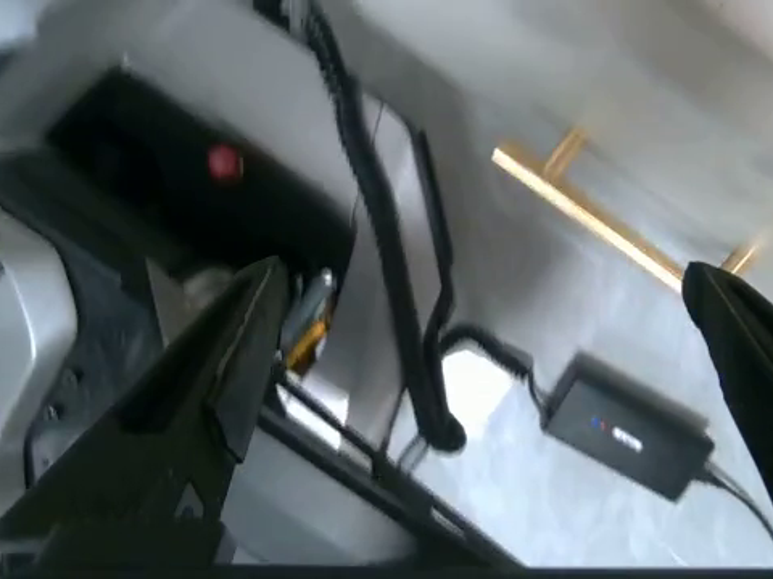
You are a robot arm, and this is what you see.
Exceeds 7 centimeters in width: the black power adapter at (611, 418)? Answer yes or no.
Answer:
Yes.
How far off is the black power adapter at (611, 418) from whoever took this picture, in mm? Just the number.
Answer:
731
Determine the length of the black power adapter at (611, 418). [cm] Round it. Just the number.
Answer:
23
